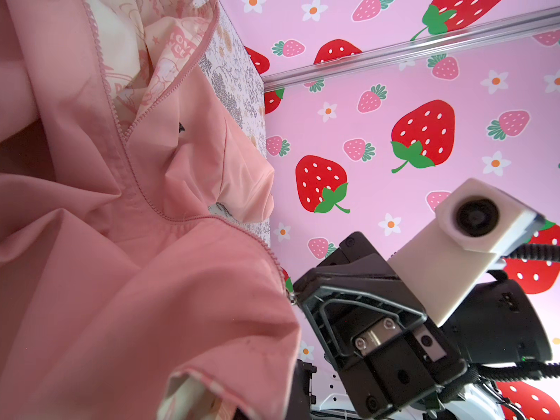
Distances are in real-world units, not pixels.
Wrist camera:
The distance from pixel [383, 235] to pixel [503, 160] is 35 centimeters.
Along the camera's viewing axis, pixel [466, 227] is 13 centimeters out.
From the viewpoint of this photo, pixel [383, 235] is 72 centimeters away.
Measured from the camera, pixel [275, 215] is 81 centimeters away.
From the lens, pixel [433, 314] is about 14 centimeters away.
Measured from the camera, pixel [271, 174] is 50 centimeters away.
In this image, the depth of pixel [503, 160] is roughly 65 centimeters.
